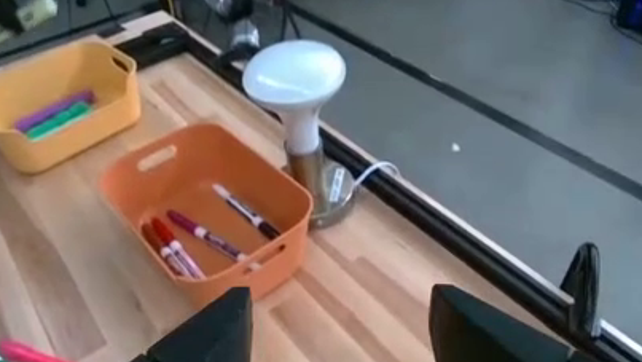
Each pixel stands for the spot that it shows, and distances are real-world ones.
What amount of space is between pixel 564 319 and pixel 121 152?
54.7 cm

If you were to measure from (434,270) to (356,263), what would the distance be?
76 mm

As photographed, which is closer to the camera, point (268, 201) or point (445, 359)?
point (445, 359)

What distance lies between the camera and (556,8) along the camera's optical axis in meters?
2.856

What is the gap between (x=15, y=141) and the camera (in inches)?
23.68

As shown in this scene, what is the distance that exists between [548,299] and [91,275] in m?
0.443

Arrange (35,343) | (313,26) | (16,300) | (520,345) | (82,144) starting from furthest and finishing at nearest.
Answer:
(313,26)
(82,144)
(16,300)
(35,343)
(520,345)

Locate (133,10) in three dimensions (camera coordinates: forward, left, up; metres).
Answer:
(3.061, 1.108, 0.998)

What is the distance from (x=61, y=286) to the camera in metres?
0.508

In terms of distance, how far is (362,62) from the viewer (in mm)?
2509

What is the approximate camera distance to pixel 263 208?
21.95 inches

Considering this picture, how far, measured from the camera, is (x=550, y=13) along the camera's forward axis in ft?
9.223

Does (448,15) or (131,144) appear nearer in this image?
(131,144)

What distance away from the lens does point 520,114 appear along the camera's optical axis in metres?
2.149

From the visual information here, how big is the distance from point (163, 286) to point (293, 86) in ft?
0.766

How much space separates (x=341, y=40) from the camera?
269.5cm

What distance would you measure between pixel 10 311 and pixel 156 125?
31.8 centimetres

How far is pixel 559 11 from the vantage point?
2.822 metres

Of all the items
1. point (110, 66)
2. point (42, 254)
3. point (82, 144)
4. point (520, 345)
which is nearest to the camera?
point (520, 345)

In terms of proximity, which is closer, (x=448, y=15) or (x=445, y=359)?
(x=445, y=359)

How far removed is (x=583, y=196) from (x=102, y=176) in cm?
167.6

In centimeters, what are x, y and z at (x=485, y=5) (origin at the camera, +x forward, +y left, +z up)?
(291.4, -88.6, 94.5)

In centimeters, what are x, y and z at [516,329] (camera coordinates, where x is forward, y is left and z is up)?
(8.3, -3.2, -2.4)
